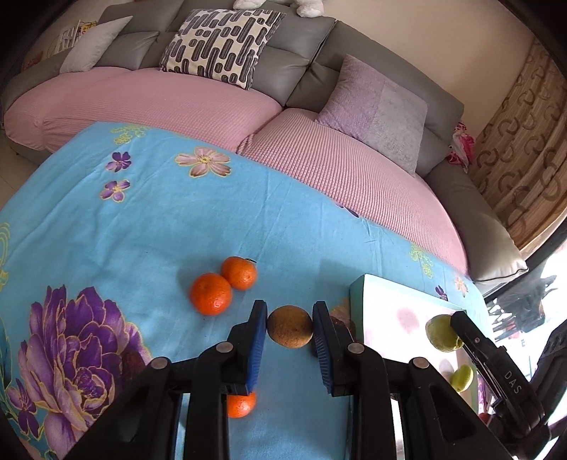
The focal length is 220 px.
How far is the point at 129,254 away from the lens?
0.583 ft

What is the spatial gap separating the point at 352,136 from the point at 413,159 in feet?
0.791

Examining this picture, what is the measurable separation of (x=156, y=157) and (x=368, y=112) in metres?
0.637

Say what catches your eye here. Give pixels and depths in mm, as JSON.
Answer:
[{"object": "blue-flowered tabletop", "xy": [142, 230], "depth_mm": 197}, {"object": "round brown fruit", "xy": [290, 326], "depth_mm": 106}]

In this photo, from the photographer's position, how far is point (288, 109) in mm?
713

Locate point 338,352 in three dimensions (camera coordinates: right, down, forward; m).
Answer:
(0.021, 0.041, 0.078)

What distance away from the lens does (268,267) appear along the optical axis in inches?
9.45

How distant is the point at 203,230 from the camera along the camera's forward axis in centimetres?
23.0

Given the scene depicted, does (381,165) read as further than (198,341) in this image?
Yes

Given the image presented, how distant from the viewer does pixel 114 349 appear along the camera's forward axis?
125mm

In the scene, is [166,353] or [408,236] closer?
[166,353]

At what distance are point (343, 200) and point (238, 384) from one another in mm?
405

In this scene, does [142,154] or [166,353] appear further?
[142,154]

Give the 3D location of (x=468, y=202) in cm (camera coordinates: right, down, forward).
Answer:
(70.4, -18.2, 61.3)

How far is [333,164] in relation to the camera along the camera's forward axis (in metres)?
0.447

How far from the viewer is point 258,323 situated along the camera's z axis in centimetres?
9.6

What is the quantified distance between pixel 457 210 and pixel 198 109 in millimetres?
904

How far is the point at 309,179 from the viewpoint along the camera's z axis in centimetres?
40.6
